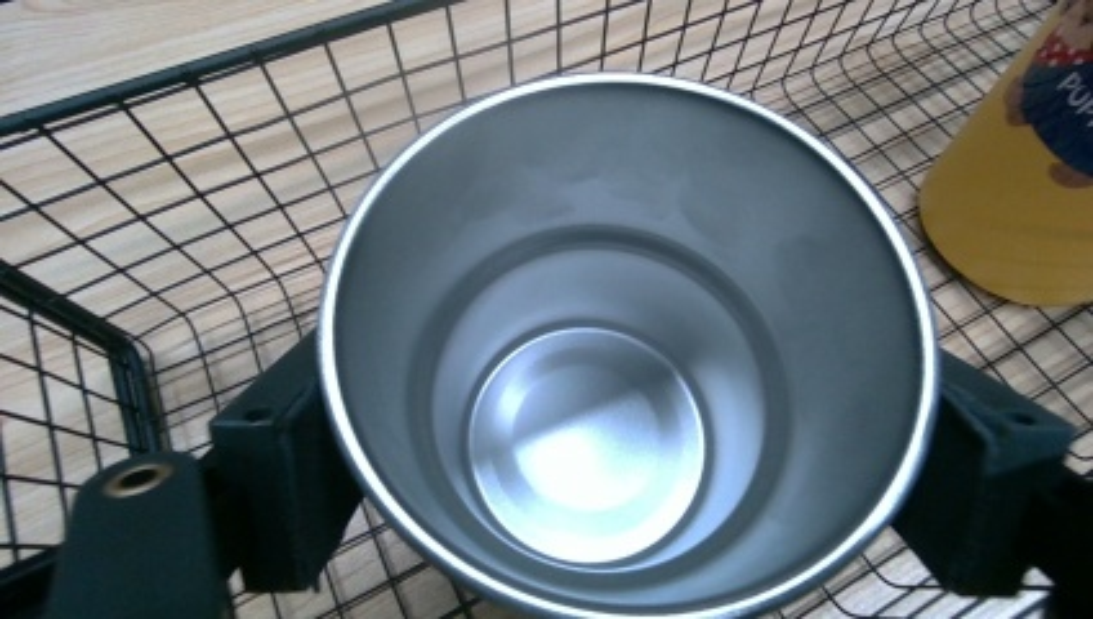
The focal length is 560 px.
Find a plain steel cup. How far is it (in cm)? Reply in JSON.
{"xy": [524, 321], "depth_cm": 11.5}
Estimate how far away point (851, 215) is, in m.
0.073
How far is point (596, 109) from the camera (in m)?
0.082
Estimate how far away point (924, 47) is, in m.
0.214
